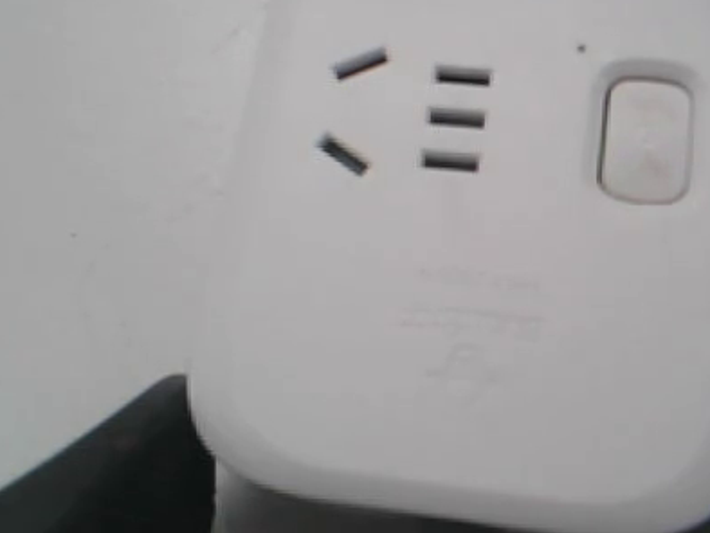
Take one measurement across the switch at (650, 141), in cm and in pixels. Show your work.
True size ~ 1.1 cm
Edges: (602, 141), (691, 141)
Size in the image = 691 - 602 = 89 px
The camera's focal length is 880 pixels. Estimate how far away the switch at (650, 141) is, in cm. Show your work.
Distance from the camera = focal length * true size / size in the image = 880 * 1.1 / 89 = 10.9 cm
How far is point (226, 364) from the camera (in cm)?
10.0
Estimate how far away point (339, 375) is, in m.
0.10
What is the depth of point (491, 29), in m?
0.11
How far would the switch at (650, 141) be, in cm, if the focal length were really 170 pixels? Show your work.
Distance from the camera = focal length * true size / size in the image = 170 * 1.1 / 89 = 2.1 cm
